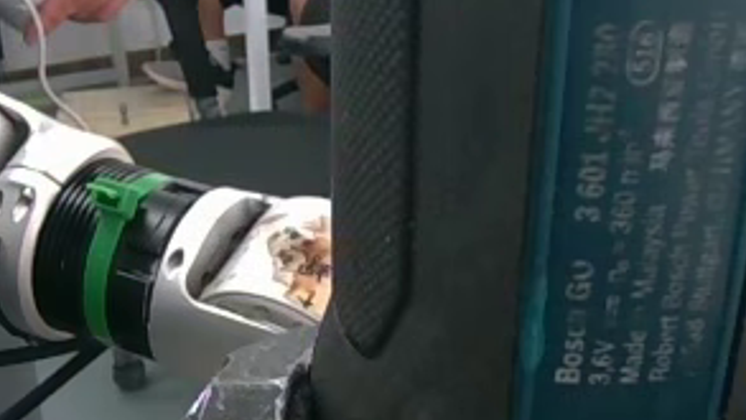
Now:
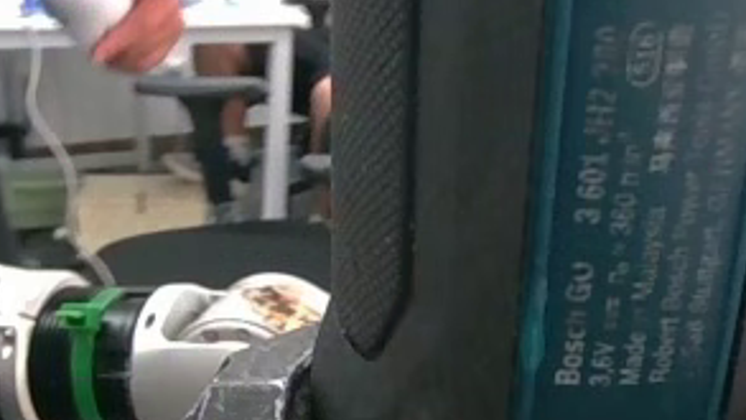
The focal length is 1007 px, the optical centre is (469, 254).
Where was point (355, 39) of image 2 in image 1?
on the gripper
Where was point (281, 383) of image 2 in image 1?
on the gripper
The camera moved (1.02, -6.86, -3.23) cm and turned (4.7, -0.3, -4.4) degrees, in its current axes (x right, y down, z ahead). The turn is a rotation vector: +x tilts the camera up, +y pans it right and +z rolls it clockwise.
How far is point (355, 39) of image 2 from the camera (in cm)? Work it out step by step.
Match in image 1: it moves with the camera, so can't triangulate
Depth by eye ≈ 6.5 cm
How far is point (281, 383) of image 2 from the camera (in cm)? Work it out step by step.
Match in image 1: it moves with the camera, so can't triangulate
Depth by eye ≈ 7.8 cm
